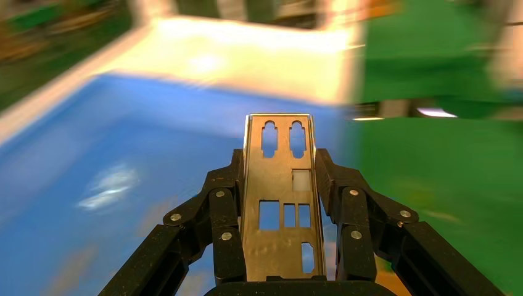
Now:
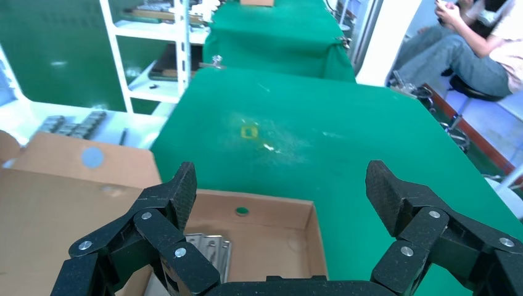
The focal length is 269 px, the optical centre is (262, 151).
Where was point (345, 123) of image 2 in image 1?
[505, 180]
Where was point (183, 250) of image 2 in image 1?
on the gripper
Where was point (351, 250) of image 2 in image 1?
out of view
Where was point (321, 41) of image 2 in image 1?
[450, 54]
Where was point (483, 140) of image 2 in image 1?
out of view
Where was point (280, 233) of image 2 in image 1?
out of view
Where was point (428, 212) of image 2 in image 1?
on the gripper
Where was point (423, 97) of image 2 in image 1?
out of view
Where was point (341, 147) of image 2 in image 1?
[506, 212]
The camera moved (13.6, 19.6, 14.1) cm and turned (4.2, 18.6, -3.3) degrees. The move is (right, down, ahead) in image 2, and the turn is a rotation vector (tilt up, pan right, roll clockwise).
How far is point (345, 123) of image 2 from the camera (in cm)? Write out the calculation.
Same point in image 1: (505, 180)
Lens distortion: small
Corrected for the turn = (505, 180) rotated by (-4.2, -18.6, 3.3) degrees = (378, 202)
Disparity in y = 202 - 123 = 79 px
Pixels from centre = 202 - 151 = 51 px
Depth = (focal length * move down - pixels from centre * move ahead) / disparity = (269 * 19.6 - 51 * 14.1) / 79 = (5272.4 - 719.1) / 79 = 4553.3 / 79 = 57.6 cm
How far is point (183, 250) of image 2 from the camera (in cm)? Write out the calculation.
Same point in image 1: it moves with the camera, so can't triangulate
Depth by eye: about 8.8 cm
